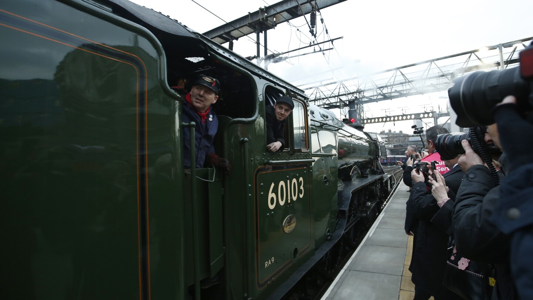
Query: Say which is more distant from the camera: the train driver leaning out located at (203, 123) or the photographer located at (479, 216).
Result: train driver leaning out
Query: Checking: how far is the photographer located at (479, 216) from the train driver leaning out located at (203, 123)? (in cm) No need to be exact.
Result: 187
